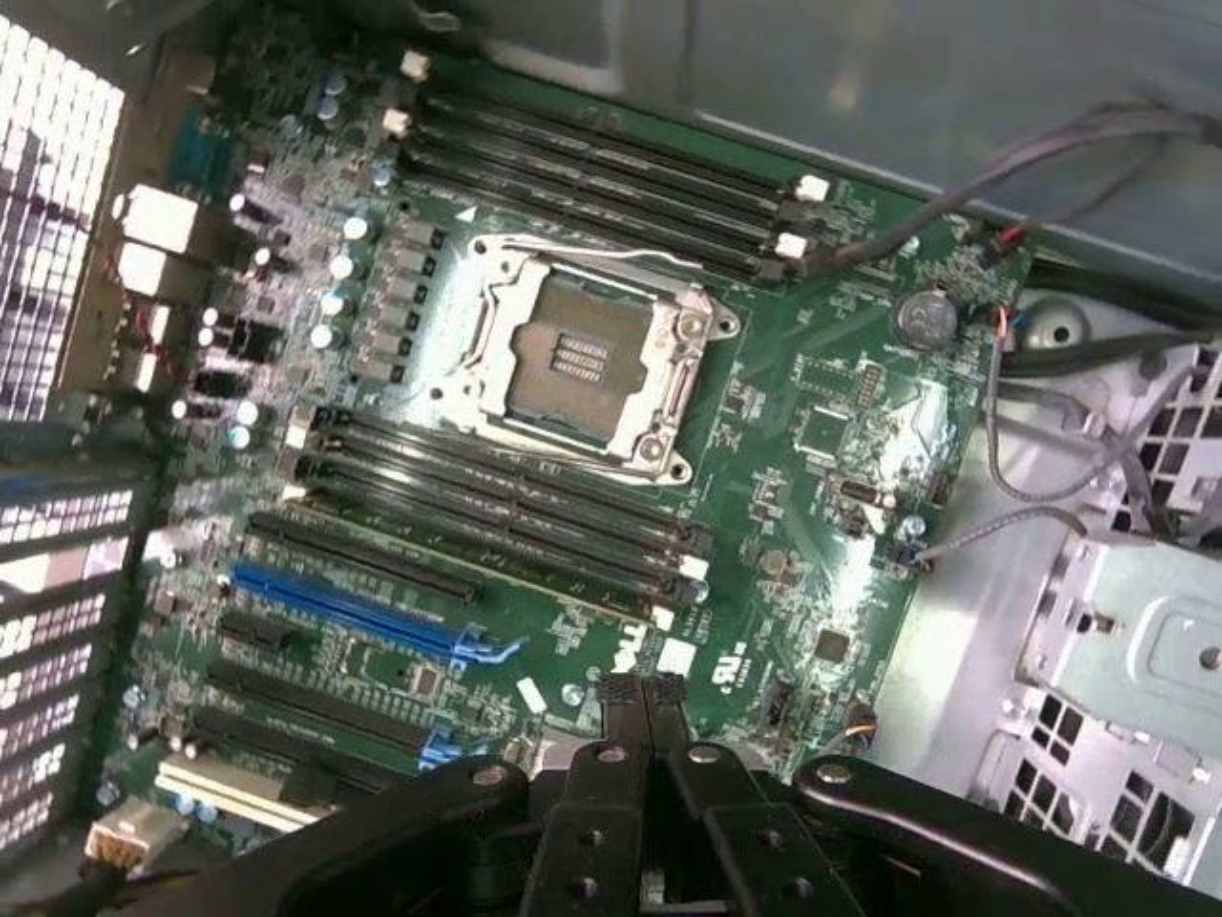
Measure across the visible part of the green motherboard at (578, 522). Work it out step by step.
Actual size ≈ 28.2 cm
Edge pixels: (189, 403), (901, 622)
Size in pixels = sqrt((901 - 189)^2 + (622 - 403)^2) = 745 px
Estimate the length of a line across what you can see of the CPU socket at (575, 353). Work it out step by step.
Actual size ≈ 8.2 cm
Edge pixels: (478, 327), (693, 386)
Size in pixels = sqrt((693 - 478)^2 + (386 - 327)^2) = 223 px
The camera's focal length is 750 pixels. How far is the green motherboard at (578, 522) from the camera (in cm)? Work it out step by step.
Distance = focal length * actual size / size in pixels = 750 * 28.2 / 745 = 28.4 cm
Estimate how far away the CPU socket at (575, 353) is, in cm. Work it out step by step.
Distance = focal length * actual size / size in pixels = 750 * 8.2 / 223 = 27.6 cm
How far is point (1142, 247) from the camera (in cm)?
25.4
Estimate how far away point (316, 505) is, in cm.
26.6
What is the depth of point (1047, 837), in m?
0.086
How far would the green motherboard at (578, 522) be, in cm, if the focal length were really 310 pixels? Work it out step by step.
Distance = focal length * actual size / size in pixels = 310 * 28.2 / 745 = 11.7 cm
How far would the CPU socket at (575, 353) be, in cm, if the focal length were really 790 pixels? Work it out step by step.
Distance = focal length * actual size / size in pixels = 790 * 8.2 / 223 = 29.0 cm
